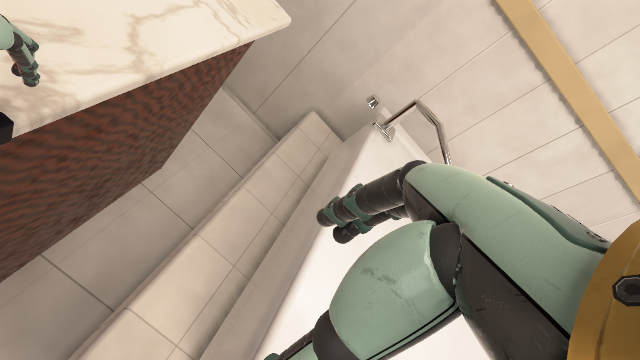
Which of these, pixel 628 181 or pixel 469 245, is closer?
pixel 469 245

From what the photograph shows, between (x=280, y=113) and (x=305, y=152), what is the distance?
512 millimetres

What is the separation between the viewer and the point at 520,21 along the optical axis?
4.605ft

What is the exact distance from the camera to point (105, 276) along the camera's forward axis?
1.195 m

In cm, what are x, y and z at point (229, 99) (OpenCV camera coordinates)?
(-59.1, -52.6, 210.9)

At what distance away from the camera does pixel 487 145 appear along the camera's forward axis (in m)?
1.786

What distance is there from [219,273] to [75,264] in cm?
53.8

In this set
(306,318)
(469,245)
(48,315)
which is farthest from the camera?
(48,315)

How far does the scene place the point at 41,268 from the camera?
1.086m

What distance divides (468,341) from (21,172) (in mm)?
1292

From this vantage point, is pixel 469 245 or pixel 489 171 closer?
pixel 469 245

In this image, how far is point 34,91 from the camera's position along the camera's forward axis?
0.395 metres

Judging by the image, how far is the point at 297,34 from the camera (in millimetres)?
1804

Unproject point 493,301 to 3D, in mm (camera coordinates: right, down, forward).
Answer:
(31, 22, 58)

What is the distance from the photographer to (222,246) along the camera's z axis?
3.751 feet

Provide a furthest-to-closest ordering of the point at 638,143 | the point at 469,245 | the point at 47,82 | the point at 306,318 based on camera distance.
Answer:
the point at 638,143, the point at 306,318, the point at 47,82, the point at 469,245

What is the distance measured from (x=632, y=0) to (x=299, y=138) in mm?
1521

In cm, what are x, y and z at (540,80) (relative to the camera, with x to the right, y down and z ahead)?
(105.1, -47.4, 153.9)

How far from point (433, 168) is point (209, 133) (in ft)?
6.226

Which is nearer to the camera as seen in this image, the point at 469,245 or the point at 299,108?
the point at 469,245

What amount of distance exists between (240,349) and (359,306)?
29.67 inches

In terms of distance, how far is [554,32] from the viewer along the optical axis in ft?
4.675

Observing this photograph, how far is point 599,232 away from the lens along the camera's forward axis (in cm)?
184.1
